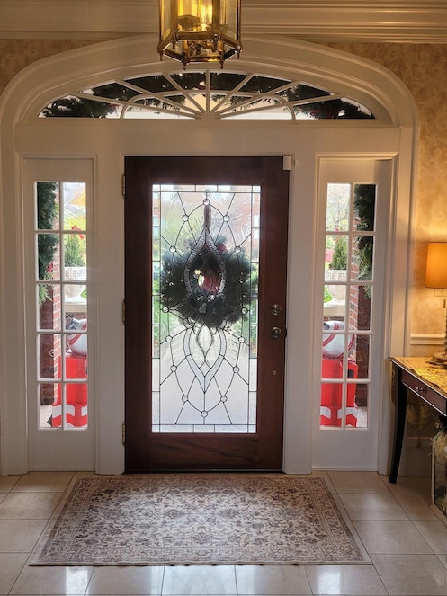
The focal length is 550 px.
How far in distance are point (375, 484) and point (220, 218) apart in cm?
198

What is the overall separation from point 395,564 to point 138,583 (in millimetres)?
1248

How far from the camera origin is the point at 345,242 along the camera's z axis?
365 centimetres

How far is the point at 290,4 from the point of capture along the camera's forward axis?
328 centimetres

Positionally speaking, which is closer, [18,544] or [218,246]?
[18,544]

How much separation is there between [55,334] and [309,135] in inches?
83.0

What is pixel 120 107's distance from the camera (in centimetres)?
348

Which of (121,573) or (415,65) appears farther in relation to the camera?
(415,65)

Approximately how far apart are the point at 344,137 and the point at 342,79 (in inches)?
14.6

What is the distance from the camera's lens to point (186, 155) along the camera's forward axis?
137 inches

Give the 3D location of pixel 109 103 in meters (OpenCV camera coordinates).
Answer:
(-0.74, -1.26, 3.50)

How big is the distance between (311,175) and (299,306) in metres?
0.85

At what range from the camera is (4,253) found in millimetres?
3465

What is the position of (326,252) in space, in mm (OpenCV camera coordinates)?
(682, -305, 3648)

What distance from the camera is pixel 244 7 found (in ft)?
10.8

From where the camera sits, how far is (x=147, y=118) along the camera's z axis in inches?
138

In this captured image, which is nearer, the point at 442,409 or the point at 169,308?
the point at 442,409

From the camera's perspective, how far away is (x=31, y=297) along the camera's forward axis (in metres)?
3.56

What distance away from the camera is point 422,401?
3.57 metres

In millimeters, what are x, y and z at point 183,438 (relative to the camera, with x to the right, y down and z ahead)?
(-265, 932, 3675)

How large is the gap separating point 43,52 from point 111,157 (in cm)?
78
